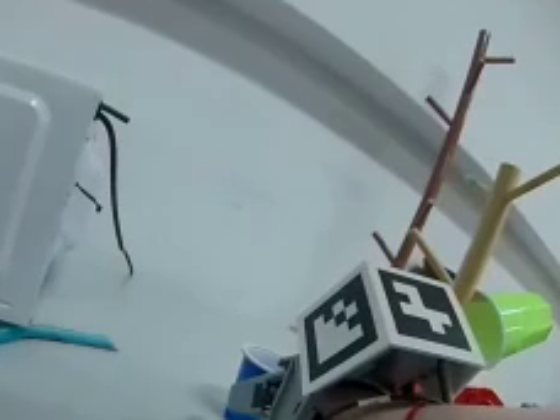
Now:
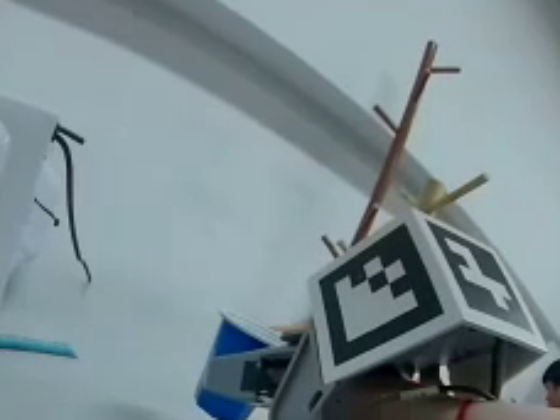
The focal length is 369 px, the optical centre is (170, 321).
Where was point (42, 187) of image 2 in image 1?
[84, 171]
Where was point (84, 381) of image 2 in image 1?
[123, 375]
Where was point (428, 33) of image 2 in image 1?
[479, 22]
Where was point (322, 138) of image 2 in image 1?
[372, 131]
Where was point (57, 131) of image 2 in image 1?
[100, 109]
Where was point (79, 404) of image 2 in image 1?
[118, 398]
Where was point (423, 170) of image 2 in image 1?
[477, 166]
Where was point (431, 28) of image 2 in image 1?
[480, 17]
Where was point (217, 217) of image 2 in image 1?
[262, 211]
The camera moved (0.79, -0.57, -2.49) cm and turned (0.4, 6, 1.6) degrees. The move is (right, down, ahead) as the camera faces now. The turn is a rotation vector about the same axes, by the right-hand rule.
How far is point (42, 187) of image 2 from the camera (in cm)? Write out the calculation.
In image 1: (84, 171)
Lens distortion: too large to triangulate
Depth by eye ≈ 43.3 cm
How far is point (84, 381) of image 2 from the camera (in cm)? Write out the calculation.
In image 1: (123, 375)
Lens distortion: small
Without the rotation = (123, 375) rotated by (-0.4, -6, -1.6) degrees = (85, 381)
Parallax in x = 85 - 84 = 1 px, too small to triangulate
Depth by eye ≈ 41.1 cm
